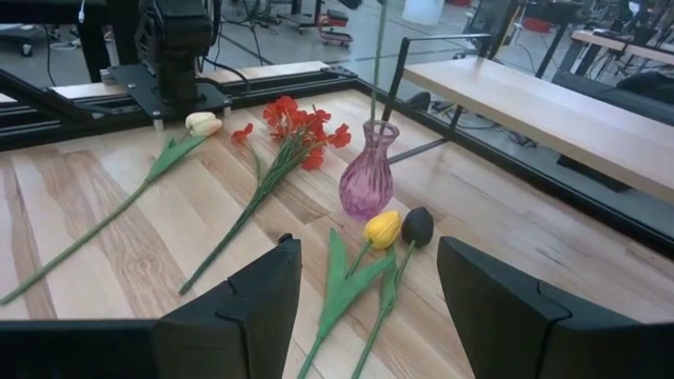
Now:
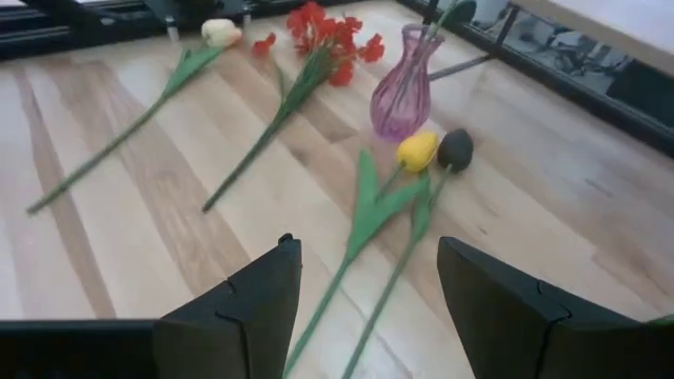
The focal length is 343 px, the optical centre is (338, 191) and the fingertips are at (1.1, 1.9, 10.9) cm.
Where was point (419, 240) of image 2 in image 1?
[387, 314]
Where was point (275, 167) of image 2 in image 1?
[251, 248]
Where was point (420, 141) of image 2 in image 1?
[385, 220]
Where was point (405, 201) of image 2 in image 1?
[374, 277]
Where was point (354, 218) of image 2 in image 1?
[326, 295]
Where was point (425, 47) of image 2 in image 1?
[384, 140]
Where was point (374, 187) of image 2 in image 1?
[344, 265]
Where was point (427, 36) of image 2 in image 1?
[385, 129]
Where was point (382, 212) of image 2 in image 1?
[353, 288]
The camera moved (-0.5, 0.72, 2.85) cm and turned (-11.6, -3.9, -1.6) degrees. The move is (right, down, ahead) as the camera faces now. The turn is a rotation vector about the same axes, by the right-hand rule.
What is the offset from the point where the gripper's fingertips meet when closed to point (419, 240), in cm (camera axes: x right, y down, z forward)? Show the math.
Same point in image 1: (387, 314)
Lens distortion: small
Corrected for the turn = (387, 314) rotated by (11.6, 3.9, 1.6) degrees = (406, 242)
Disparity in x = 406 - 419 = -13 px
Pixels from centre = 406 - 338 = 68 px
Depth = (focal length * move right - pixels from centre * move ahead) / disparity = (343 * (-0.5) - 68 * 2.85) / (-13) = (-171.5 - 193.8) / (-13) = -365.3 / (-13) = 28.1 cm
Right of the camera = (x - centre x) * depth / focal length = (419 - 338) * 28.1 / 343 = 6.6 cm
Down from the camera = (y - centre y) * depth / focal length = (240 - 191) * 28.1 / 343 = 4.0 cm
From the fingertips = (right, down, depth) - fingertips = (6.6, 4.0, 28.1) - (1.1, 1.9, 10.9) = (5.5, 2.1, 17.2) cm
Would the fingertips close on that exact spot? no
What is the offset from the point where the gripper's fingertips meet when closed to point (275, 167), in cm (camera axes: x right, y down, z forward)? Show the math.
Same point in image 1: (251, 248)
Lens distortion: small
Corrected for the turn = (251, 248) rotated by (11.6, 3.9, 1.6) degrees = (276, 176)
Disparity in y = 176 - 167 = 9 px, too small to triangulate
Estimated depth ≈ 32.1 cm
Right of the camera = (x - centre x) * depth / focal length = (275 - 338) * 32.1 / 343 = -5.9 cm
Down from the camera = (y - centre y) * depth / focal length = (167 - 191) * 32.1 / 343 = -2.2 cm
From the fingertips = (right, down, depth) - fingertips = (-5.9, -2.2, 32.1) - (1.1, 1.9, 10.9) = (-7.0, -4.1, 21.2) cm
Would the fingertips close on that exact spot? no
